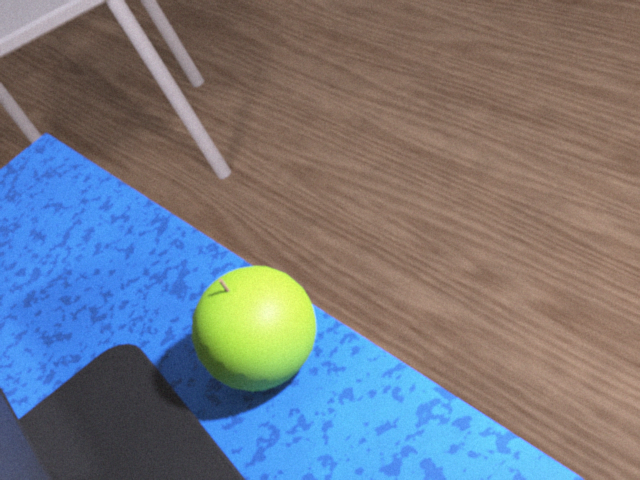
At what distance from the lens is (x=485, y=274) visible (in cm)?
158.0

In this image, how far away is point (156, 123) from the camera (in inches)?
90.53

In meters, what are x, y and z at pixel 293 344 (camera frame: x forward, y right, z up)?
(0.625, -0.016, -0.063)

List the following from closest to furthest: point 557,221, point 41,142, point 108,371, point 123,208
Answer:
point 108,371 → point 123,208 → point 41,142 → point 557,221

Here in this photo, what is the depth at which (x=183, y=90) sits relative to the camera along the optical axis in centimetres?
235.3

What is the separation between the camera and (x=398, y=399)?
0.61 metres

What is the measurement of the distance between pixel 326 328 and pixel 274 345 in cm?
6.9

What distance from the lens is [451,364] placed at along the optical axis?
1.49 meters

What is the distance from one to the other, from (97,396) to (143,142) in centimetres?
160.5

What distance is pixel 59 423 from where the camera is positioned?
706 mm

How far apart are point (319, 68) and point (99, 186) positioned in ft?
4.32

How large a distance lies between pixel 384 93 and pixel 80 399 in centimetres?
139.6

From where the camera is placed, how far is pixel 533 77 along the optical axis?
1.87 m

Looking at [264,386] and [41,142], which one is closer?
[264,386]

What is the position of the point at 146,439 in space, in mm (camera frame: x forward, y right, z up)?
(662, -110, -127)

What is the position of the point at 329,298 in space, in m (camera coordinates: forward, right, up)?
(1.684, 0.015, -0.095)

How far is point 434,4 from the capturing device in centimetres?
217.2

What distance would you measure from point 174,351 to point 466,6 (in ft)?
5.09

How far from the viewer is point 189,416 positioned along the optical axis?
2.166 ft

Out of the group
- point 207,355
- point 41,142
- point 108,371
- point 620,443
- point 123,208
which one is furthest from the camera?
point 620,443

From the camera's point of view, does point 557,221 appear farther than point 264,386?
Yes

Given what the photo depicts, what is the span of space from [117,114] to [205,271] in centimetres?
170.1

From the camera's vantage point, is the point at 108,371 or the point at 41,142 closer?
the point at 108,371
